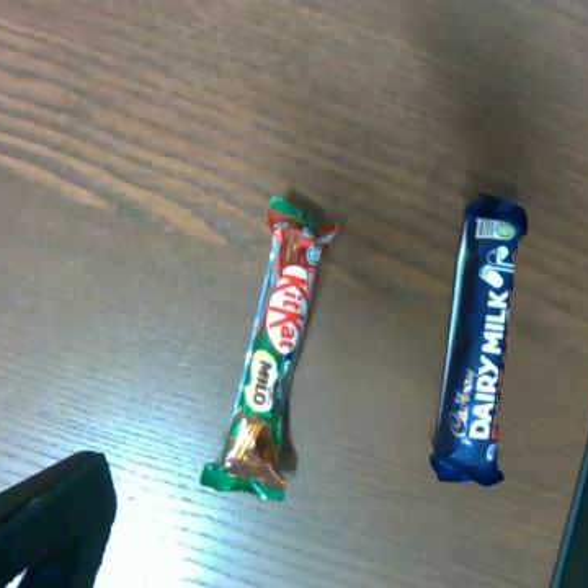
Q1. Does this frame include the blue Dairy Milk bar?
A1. yes

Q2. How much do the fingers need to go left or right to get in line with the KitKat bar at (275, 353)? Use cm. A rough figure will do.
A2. 3 centimetres left

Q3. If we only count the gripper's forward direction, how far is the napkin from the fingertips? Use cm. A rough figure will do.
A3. not visible

